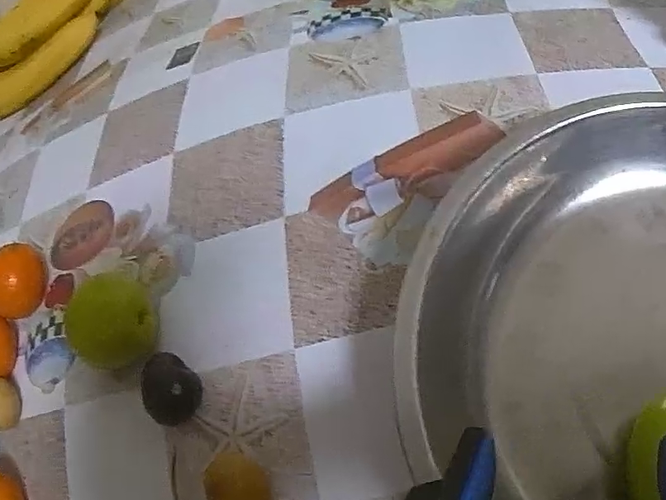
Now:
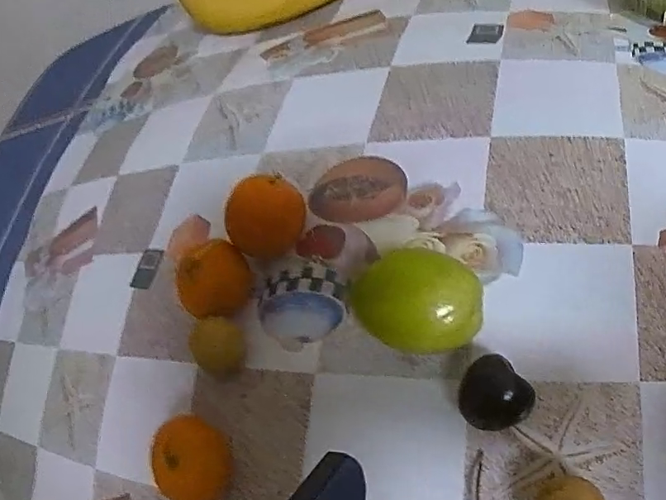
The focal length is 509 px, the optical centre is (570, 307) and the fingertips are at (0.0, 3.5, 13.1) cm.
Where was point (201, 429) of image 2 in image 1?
out of view
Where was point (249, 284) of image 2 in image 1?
[16, 344]
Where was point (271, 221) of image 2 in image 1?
[15, 284]
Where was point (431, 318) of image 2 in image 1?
[106, 334]
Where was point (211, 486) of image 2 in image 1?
out of view
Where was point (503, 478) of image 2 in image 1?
[197, 468]
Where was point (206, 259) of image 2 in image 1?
out of view
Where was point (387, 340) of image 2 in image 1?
[88, 362]
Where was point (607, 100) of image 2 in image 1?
[275, 84]
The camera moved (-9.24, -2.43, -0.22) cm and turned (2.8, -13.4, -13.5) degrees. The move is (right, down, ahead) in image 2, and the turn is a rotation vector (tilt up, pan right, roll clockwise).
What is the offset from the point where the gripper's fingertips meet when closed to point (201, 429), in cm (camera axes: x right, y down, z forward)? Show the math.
Match in image 1: out of view, so can't triangulate
Depth ≈ 15.7 cm
Right of the camera ≈ -14.5 cm
Down from the camera ≈ 4.8 cm
From the fingertips = (right, down, depth) - fingertips = (-14.5, 4.8, 15.7) - (0.0, 3.5, 13.1) = (-14.5, 1.3, 2.6) cm
Would closing now pinch that exact spot? no
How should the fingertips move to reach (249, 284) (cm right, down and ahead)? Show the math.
Match in image 1: (16, 344)
Lens distortion: too large to triangulate
Depth ≈ 19.9 cm
Right of the camera ≈ -14.7 cm
Down from the camera ≈ -1.0 cm
From the fingertips = (right, down, depth) - fingertips = (-14.7, -1.0, 19.9) - (0.0, 3.5, 13.1) = (-14.7, -4.5, 6.8) cm
Would closing now pinch that exact spot? no
